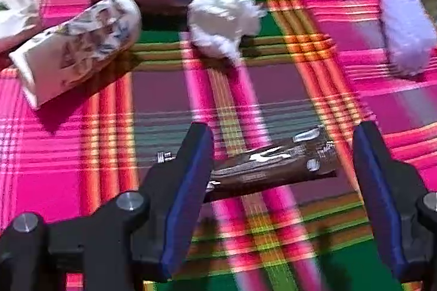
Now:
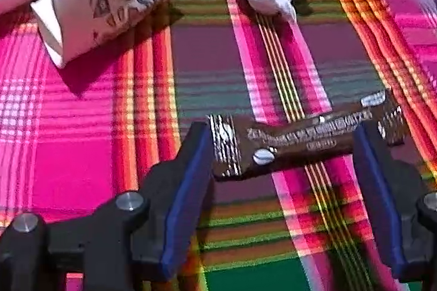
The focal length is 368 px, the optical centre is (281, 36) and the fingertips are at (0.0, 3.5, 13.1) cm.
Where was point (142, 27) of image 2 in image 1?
[105, 73]
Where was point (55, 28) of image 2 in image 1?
[29, 77]
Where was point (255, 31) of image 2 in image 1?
[205, 74]
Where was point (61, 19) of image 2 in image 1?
[33, 71]
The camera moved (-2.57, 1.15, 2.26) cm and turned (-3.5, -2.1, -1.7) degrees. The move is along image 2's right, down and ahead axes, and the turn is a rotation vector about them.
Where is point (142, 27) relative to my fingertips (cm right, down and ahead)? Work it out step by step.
In image 1: (105, 73)
Lens distortion: too large to triangulate
Estimated depth ≈ 19.7 cm
Right of the camera ≈ -7.8 cm
Down from the camera ≈ -0.5 cm
Offset = (right, down, depth) - fingertips = (-7.8, -0.5, 19.7) - (0.0, 3.5, 13.1) = (-7.8, -4.0, 6.6) cm
Between the fingers? no
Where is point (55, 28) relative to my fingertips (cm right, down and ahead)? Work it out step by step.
In image 1: (29, 77)
Lens distortion: too large to triangulate
Estimated depth ≈ 13.6 cm
Right of the camera ≈ -9.7 cm
Down from the camera ≈ -0.3 cm
Offset = (right, down, depth) - fingertips = (-9.7, -0.3, 13.6) - (0.0, 3.5, 13.1) = (-9.7, -3.8, 0.5) cm
Between the fingers? no
